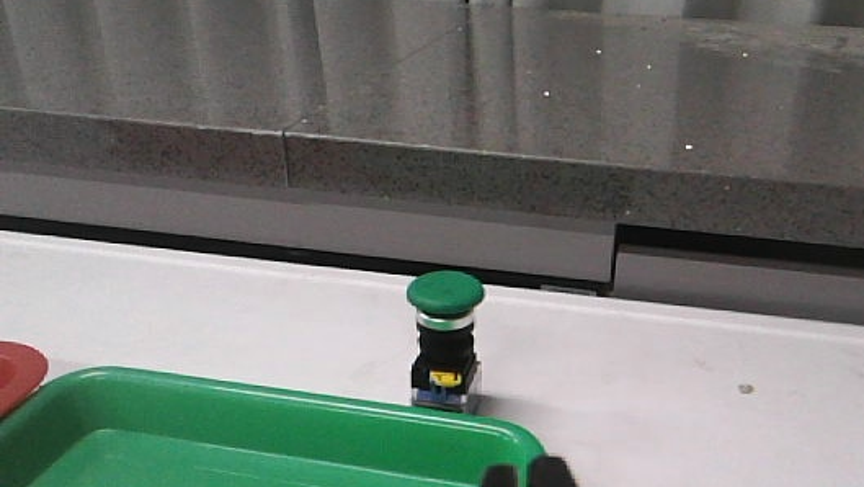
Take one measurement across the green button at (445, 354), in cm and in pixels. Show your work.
Real size ≈ 6.9 cm
Edges: (445, 272), (445, 409)
Size in the image = 409 - 272 = 137 px
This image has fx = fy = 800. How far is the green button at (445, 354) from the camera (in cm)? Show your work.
Depth = focal length · real size / size in the image = 800 · 6.9 / 137 = 40.3 cm
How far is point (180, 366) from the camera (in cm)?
46.3
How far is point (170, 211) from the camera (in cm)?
59.7
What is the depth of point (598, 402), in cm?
44.5
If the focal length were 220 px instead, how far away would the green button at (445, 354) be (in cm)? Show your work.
Depth = focal length · real size / size in the image = 220 · 6.9 / 137 = 11.1 cm
